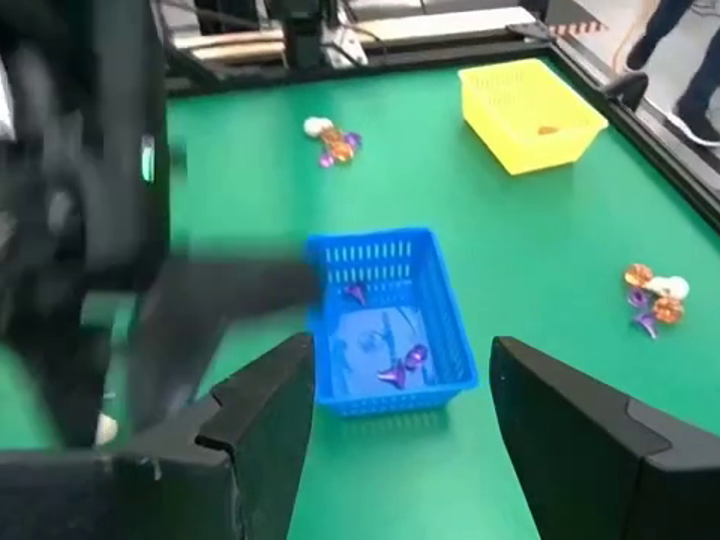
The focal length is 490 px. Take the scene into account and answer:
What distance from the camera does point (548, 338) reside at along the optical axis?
0.413m

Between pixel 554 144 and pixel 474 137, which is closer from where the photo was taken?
pixel 554 144

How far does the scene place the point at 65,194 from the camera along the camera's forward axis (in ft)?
0.536

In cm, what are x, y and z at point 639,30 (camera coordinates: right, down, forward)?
(134.9, -115.5, 233.6)

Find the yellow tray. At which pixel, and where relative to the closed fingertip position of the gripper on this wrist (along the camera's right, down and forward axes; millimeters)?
(528, 108), offset (209, -229, 525)

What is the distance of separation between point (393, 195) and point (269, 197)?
13.5cm

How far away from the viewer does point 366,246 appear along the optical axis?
1.374 feet

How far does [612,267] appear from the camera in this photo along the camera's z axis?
1.534 feet

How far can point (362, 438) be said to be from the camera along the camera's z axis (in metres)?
0.355

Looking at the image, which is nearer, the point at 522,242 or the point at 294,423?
the point at 294,423

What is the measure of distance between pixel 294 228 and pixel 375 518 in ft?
0.927

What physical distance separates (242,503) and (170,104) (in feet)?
2.242

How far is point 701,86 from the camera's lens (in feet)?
6.558

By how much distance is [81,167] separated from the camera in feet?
0.550

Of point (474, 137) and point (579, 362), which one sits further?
point (474, 137)

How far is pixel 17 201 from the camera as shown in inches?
6.30

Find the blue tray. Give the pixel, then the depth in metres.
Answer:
[386,308], 0.431 metres

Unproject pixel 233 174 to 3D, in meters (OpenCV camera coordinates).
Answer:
(-0.144, -0.108, 0.553)

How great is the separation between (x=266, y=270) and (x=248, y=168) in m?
0.407
